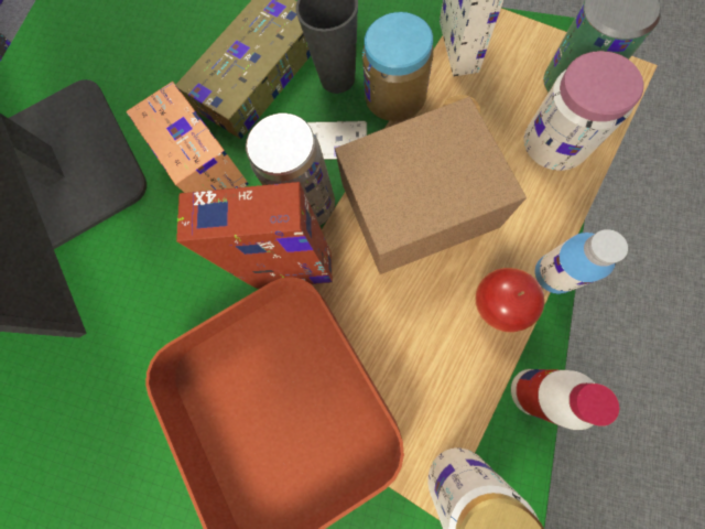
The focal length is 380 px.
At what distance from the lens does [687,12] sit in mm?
1435

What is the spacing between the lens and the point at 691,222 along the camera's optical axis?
1233 mm

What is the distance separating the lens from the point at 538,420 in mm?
390

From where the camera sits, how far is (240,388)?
41.7 centimetres

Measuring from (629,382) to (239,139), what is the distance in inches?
50.15

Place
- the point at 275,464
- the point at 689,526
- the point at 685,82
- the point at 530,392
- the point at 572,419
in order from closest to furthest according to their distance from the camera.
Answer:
1. the point at 572,419
2. the point at 530,392
3. the point at 275,464
4. the point at 689,526
5. the point at 685,82

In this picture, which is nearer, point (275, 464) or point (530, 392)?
point (530, 392)

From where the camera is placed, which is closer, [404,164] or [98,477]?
[404,164]

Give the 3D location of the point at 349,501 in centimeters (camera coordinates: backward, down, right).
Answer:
(-35.2, 22.2, -0.3)

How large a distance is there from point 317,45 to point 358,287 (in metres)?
0.28

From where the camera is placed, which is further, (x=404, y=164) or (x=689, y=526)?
(x=689, y=526)

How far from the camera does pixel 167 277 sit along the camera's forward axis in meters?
0.46

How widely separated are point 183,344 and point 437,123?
35.7 cm

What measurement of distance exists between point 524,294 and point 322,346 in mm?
219

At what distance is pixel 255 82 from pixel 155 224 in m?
0.22

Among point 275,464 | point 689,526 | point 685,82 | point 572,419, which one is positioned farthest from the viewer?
point 685,82

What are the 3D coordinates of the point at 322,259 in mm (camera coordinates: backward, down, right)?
(-366, -5, -30)

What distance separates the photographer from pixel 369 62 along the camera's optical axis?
1.373 ft

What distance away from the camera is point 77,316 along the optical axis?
351mm

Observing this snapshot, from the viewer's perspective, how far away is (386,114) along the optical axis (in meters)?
0.47

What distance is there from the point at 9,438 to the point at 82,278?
0.19m

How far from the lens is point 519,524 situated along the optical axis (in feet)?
0.80

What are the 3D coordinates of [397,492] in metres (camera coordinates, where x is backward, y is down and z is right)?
(-0.383, 0.232, 0.046)
